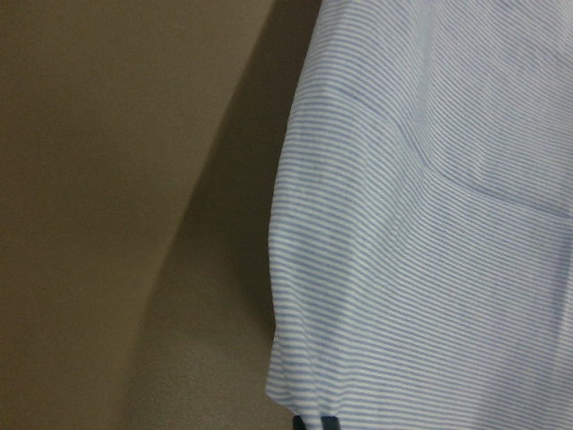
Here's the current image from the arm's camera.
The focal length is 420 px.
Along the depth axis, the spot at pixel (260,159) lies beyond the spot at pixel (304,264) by 0.03 meters.
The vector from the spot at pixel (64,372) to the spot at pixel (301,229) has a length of 0.12 meters.
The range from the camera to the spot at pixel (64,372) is 0.18 meters.
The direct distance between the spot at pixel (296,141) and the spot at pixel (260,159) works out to 0.03 meters.
